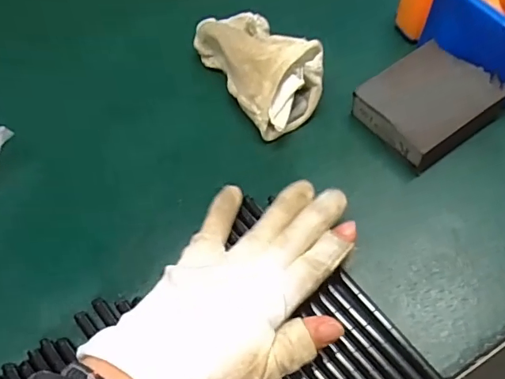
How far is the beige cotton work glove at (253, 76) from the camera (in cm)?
35.6
